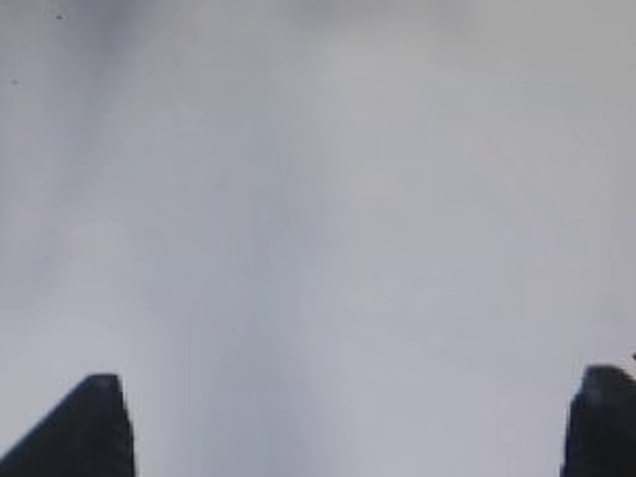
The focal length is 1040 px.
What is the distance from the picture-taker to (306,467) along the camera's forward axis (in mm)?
379

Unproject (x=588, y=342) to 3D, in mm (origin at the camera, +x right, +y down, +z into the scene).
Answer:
(98, 38, 377)

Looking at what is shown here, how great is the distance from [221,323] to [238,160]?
6.0cm

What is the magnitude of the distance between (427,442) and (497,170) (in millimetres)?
101

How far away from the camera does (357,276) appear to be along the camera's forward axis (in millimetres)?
379

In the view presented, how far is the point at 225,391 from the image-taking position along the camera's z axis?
1.247ft

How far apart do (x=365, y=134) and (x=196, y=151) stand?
62 mm

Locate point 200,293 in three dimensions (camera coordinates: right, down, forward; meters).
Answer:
(-0.043, 0.020, 0.380)

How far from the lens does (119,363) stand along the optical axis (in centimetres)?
38.1

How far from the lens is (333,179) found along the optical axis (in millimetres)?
380

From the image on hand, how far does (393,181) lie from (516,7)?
0.079 m

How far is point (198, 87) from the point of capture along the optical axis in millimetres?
381

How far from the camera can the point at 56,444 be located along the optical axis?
0.101 meters

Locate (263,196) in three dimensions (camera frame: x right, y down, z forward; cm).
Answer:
(-2.0, -1.6, 38.0)

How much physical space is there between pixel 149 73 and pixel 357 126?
7.9 cm

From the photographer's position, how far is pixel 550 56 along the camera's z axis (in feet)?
1.240

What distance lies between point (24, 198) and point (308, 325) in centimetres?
11.3

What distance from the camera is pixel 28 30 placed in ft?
1.256
